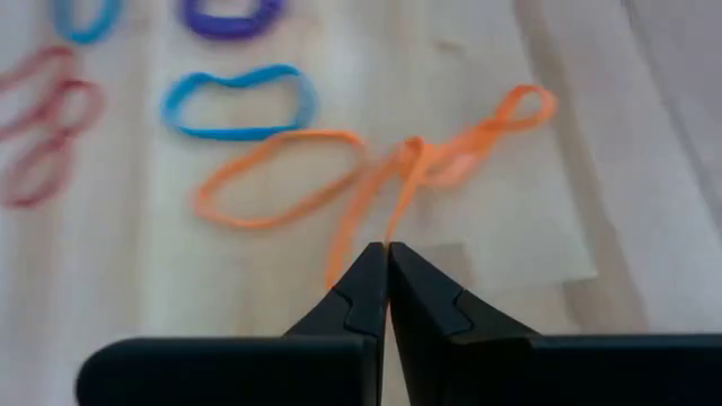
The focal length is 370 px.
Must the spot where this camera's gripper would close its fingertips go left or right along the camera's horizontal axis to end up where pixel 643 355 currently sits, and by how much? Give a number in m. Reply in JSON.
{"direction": "right", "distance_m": 0.017}

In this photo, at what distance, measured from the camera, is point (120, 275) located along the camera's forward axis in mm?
164

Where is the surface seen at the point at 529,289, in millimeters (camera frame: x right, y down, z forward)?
(64, 33, 136)

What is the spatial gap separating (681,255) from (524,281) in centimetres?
5.6

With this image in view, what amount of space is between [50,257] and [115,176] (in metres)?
0.048

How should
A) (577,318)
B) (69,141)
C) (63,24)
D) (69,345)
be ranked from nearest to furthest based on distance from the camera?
1. (577,318)
2. (69,345)
3. (69,141)
4. (63,24)

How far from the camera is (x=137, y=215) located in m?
0.170

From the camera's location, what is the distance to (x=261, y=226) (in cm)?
15.8

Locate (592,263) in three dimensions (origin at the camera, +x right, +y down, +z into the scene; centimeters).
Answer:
(8.7, 2.3, 13.4)

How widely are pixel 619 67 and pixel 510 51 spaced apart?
4.4 centimetres

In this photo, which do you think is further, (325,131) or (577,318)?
(325,131)

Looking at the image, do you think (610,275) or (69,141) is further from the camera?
(69,141)

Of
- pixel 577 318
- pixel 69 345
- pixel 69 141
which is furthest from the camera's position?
pixel 69 141

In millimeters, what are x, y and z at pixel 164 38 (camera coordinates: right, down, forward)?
(-103, -86, 194)

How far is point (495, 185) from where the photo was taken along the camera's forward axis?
147 millimetres

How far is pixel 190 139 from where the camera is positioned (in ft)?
0.576

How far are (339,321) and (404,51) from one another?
142 mm

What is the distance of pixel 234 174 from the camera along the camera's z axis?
167 mm

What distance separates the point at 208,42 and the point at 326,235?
0.121 meters

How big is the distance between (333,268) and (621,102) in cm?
13.5

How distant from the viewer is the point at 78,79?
19.6 centimetres

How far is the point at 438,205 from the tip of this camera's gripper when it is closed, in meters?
0.048

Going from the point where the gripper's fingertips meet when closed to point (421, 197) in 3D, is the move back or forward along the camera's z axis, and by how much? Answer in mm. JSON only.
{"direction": "forward", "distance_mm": 42}

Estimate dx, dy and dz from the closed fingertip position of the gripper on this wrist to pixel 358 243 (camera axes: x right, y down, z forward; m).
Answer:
(-0.011, -0.001, 0.041)

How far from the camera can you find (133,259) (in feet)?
0.539

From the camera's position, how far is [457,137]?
155 mm

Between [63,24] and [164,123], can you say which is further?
[63,24]
